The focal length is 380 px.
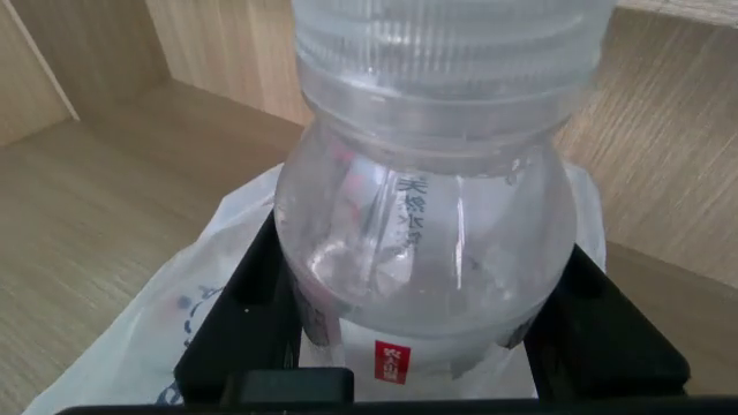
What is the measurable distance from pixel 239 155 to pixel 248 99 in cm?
10.7

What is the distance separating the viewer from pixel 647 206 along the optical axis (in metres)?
0.315

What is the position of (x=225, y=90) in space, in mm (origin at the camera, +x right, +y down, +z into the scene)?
(-180, -147, 473)

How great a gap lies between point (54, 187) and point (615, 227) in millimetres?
527

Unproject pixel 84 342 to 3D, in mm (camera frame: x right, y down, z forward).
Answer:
(-196, 93, 260)

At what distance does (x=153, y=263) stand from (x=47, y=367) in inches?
3.56

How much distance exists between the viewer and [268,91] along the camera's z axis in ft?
1.444

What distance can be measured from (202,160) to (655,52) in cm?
38.6

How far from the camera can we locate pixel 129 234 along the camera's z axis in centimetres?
32.2

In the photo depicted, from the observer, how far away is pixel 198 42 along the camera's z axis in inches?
17.89

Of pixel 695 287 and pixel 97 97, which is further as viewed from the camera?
pixel 97 97

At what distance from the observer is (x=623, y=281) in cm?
31.6

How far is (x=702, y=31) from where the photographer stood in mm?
227

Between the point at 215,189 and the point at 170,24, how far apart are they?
0.255 metres

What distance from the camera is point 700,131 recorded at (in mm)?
261

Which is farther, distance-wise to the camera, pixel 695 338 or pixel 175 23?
pixel 175 23

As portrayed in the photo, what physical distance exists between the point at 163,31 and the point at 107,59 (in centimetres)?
7.6

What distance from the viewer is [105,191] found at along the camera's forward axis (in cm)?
35.7

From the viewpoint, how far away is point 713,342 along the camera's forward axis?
277 mm

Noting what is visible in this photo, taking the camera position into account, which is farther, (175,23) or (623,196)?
(175,23)

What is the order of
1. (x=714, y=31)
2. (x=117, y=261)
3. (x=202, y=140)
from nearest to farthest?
(x=714, y=31)
(x=117, y=261)
(x=202, y=140)

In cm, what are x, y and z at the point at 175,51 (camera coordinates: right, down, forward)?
(-25.0, -20.3, 48.7)

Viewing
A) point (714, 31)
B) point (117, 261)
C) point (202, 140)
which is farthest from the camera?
point (202, 140)
